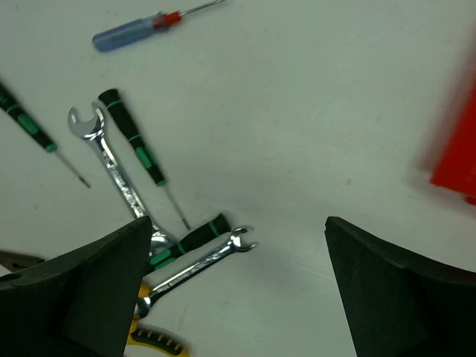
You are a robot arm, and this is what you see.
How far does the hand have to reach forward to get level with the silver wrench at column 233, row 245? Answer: 2.3 in
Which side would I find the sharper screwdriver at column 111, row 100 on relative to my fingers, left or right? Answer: left
